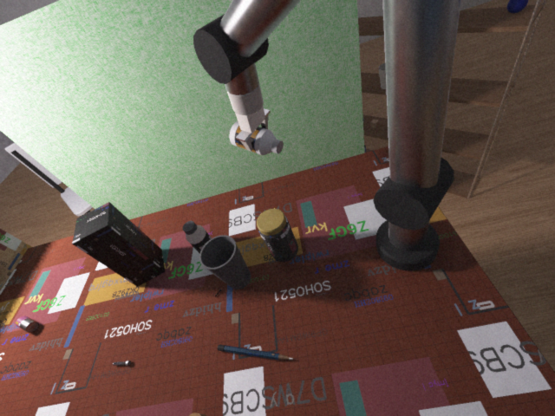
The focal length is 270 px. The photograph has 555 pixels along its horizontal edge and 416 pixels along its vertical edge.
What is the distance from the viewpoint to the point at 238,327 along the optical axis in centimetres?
52.2

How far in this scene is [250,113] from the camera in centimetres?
52.0

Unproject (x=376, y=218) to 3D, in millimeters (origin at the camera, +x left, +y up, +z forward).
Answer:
(-220, -24, 595)

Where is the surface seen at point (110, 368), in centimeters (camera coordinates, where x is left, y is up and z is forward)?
(33.6, -32.4, 54.0)

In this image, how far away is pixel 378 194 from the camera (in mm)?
405

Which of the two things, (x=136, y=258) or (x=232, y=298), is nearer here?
(x=232, y=298)

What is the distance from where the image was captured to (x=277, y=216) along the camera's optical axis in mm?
521

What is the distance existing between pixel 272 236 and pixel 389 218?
0.211 metres

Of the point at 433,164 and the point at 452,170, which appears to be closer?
the point at 433,164

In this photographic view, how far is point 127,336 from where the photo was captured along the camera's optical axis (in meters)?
0.576

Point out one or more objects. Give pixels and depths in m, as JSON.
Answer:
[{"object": "box", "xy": [118, 244], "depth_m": 0.560}, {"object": "battery", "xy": [27, 324], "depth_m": 0.643}, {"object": "cup", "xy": [219, 256], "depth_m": 0.563}, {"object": "jar", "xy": [277, 235], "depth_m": 0.514}]

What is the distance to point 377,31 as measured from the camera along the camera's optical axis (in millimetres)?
1191

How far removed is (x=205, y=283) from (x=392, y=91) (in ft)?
1.710

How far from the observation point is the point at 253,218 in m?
0.698

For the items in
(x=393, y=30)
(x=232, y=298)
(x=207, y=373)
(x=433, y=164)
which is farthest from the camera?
(x=232, y=298)

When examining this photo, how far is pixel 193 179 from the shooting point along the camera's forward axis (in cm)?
116.8

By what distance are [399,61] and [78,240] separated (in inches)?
23.71

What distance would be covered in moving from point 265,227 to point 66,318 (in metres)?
0.565
